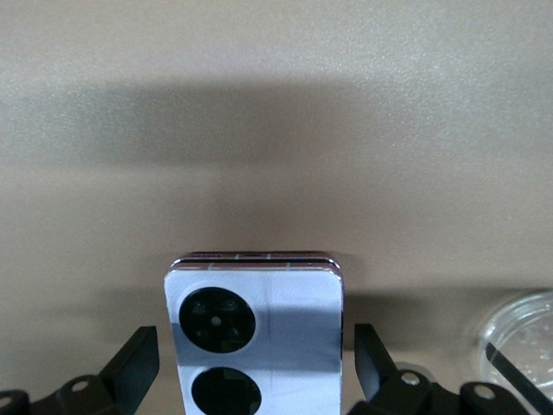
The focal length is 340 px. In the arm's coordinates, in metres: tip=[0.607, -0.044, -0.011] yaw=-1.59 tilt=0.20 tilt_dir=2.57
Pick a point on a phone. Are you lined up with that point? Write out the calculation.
Phone: at (256, 316)
Where the gripper would land: (256, 330)
Gap right in the image ≈ 0.004 m
Gap up in the image ≈ 0.024 m
Image right, in the arm's axes = (cos(yaw), sin(yaw)) = (cos(-1.59), sin(-1.59)) = (-0.019, -1.000)
Image up, in the arm's axes = (-sin(yaw), cos(yaw)) = (1.000, -0.019)
Move = gap right × image right + gap up × image up = 0.004 × (-0.019, -1.000) + 0.024 × (1.000, -0.019) = (0.024, -0.004) m
Goal = tip + move = (0.607, -0.044) + (0.024, -0.004) = (0.631, -0.048) m
Length of the move = √(0.024² + (-0.004)²) = 0.024 m
Lined up (within 0.02 m)? 0.024 ≥ 0.02, so no
